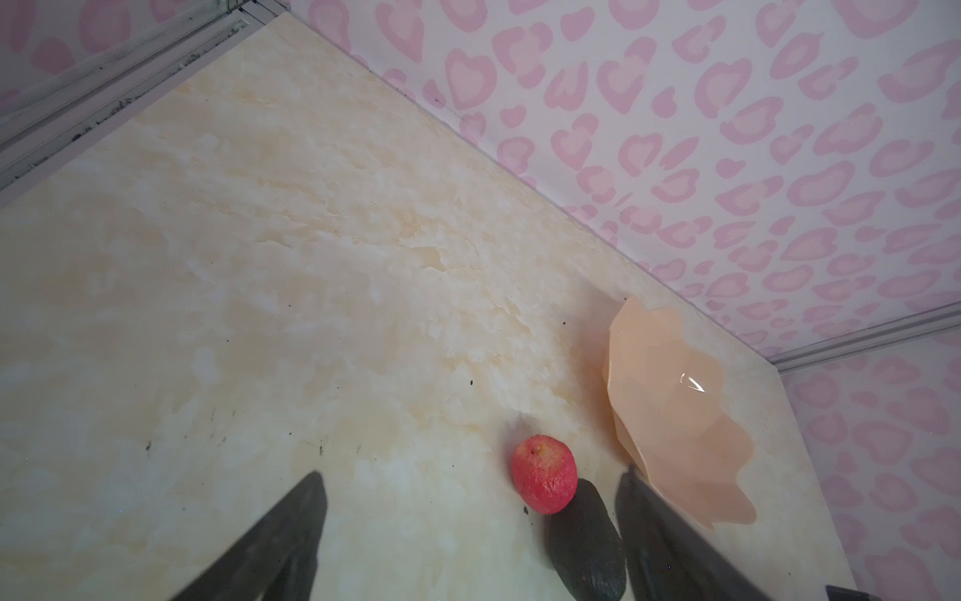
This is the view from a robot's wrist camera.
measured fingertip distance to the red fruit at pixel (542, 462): 21 centimetres.
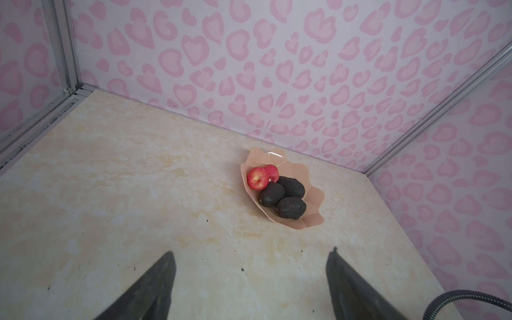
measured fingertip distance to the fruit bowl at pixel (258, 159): 44 centimetres.
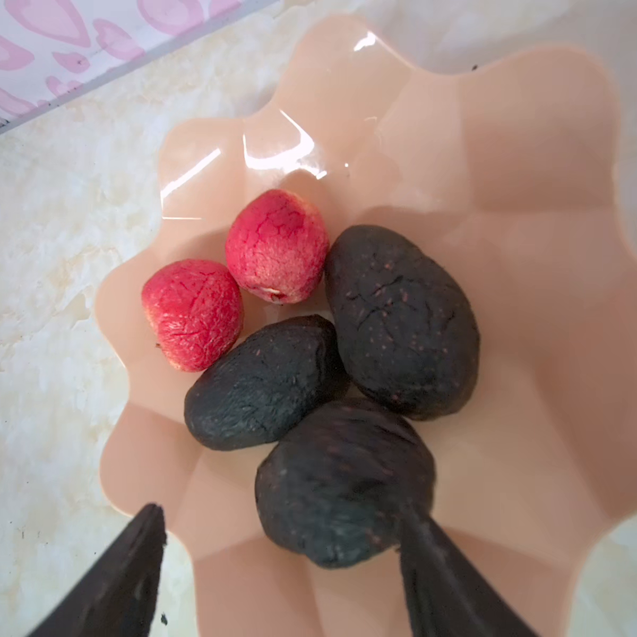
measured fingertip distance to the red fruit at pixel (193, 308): 10 centimetres.
